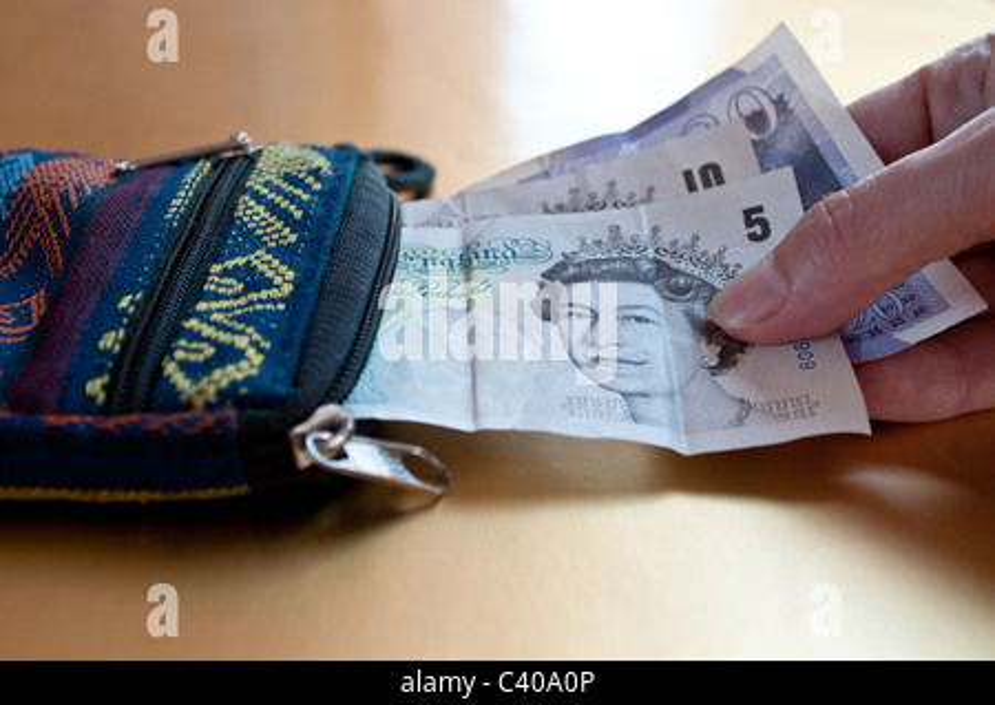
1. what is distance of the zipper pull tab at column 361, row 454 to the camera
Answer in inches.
7.9 inches.
